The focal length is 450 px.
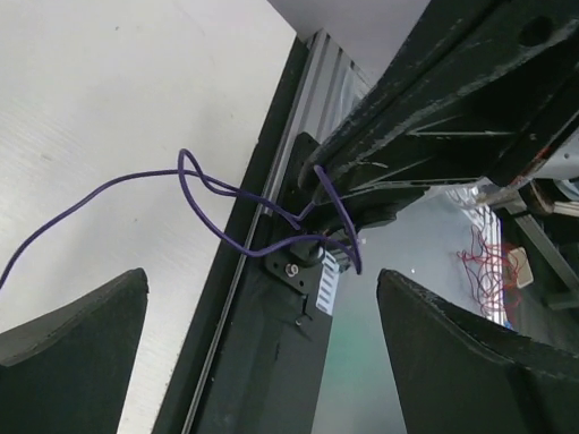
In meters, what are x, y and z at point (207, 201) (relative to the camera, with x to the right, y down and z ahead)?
(-0.080, -0.015, 0.434)

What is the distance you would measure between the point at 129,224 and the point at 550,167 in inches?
15.58

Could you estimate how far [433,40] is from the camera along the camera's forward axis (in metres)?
0.150

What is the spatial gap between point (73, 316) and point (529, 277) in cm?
321.2

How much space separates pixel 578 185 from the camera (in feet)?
1.546

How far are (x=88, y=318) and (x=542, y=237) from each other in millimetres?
3746

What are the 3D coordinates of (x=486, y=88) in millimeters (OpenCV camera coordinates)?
(73, -47, 168)

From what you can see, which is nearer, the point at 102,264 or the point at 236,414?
the point at 102,264

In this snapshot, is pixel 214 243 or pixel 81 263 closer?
pixel 81 263

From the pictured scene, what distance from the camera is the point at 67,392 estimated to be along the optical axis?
3.47 inches

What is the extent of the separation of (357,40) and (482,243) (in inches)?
17.96

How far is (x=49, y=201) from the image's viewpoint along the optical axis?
12.70 inches

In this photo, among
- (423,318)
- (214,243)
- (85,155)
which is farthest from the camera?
(214,243)

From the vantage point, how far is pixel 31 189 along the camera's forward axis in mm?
315

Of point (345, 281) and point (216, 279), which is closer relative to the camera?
point (216, 279)

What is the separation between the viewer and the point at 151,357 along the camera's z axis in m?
0.348

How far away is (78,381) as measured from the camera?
0.094 metres

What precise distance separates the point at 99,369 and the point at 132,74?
0.363m

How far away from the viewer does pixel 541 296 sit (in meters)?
3.224

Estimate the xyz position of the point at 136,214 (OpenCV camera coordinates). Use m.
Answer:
(-0.131, -0.002, 0.373)

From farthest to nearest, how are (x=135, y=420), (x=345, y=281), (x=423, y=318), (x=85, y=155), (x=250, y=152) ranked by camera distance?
(x=345, y=281) → (x=250, y=152) → (x=85, y=155) → (x=135, y=420) → (x=423, y=318)

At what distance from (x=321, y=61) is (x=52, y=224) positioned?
461mm

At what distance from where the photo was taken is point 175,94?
1.440 feet
